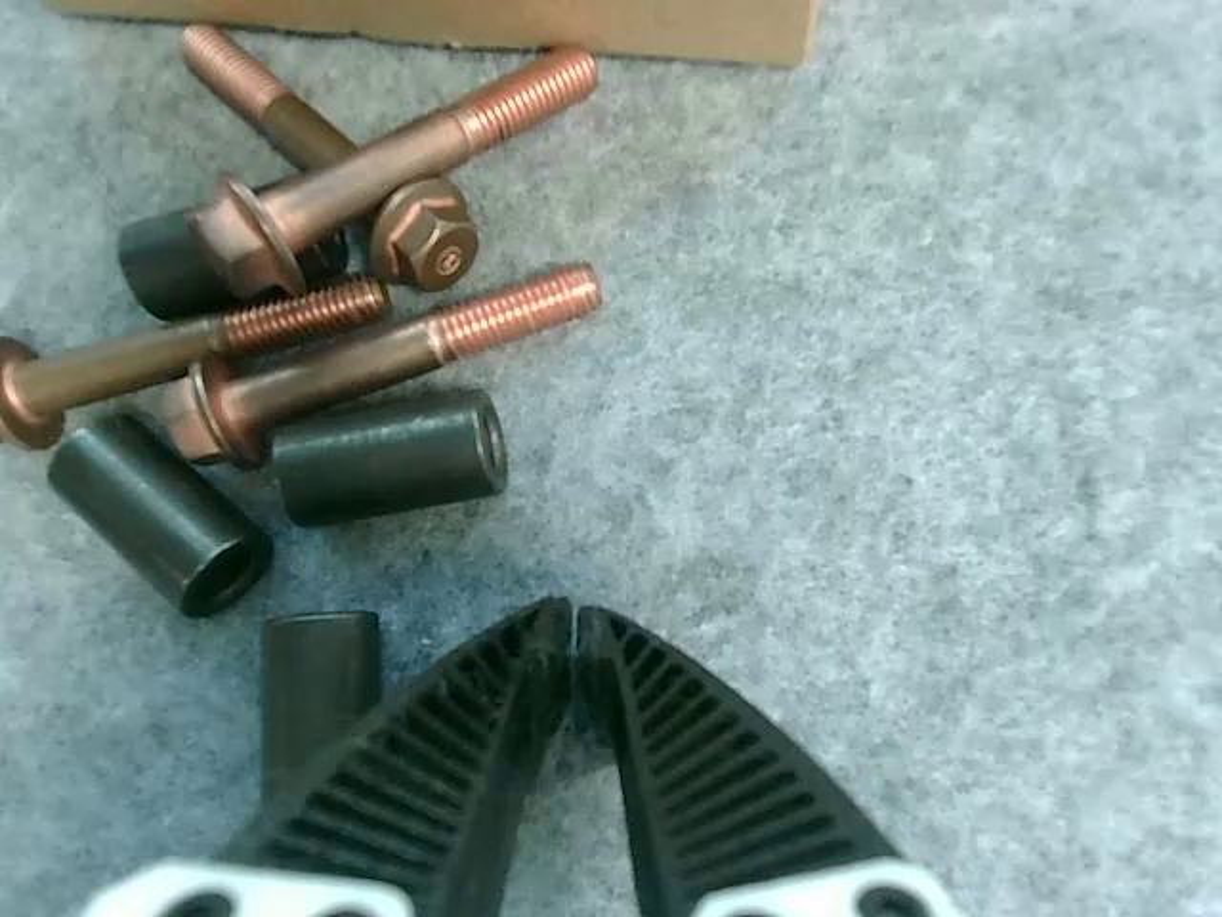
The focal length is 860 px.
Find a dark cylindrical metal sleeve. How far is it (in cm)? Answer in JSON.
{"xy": [142, 497], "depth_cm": 13.8}
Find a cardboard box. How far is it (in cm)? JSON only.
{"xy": [701, 33], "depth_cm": 14.9}
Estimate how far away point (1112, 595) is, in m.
0.136
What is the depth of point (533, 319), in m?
0.146
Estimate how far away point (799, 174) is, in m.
0.154
